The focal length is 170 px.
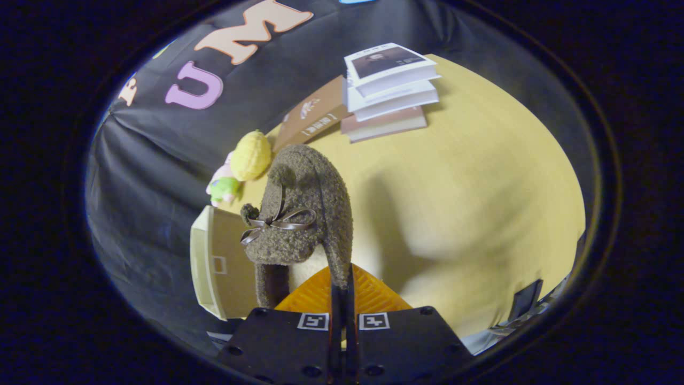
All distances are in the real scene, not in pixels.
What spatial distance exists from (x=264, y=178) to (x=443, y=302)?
1.873ft

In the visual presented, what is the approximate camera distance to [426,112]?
0.959ft

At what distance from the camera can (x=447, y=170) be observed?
24.3cm

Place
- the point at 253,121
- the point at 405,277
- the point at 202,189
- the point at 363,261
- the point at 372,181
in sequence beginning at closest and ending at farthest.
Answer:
the point at 405,277, the point at 363,261, the point at 372,181, the point at 253,121, the point at 202,189

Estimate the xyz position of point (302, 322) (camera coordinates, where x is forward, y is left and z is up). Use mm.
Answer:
(60, 20, -66)

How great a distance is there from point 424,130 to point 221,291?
508 millimetres

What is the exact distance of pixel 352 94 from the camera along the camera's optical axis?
31.1 centimetres

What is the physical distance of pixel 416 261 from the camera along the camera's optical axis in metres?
0.225

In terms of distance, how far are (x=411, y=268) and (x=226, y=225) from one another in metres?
0.352

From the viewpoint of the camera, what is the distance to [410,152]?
287mm

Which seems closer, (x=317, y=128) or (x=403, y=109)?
(x=403, y=109)

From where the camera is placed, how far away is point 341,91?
0.326 meters

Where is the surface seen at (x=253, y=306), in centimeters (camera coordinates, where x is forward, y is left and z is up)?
(25.0, 18.3, -24.5)

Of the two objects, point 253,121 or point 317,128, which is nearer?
point 317,128

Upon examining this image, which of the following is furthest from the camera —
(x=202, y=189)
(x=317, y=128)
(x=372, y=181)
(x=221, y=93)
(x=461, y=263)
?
(x=202, y=189)

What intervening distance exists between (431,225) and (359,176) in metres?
0.165

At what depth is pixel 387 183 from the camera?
29.0cm

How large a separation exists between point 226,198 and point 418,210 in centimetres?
59.9

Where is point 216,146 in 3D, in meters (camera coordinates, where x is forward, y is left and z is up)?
(0.711, 0.692, 0.322)

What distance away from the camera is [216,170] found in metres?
0.843

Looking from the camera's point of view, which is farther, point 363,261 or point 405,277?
point 363,261

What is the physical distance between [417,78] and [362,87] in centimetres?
10.7

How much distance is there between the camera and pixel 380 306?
83 mm
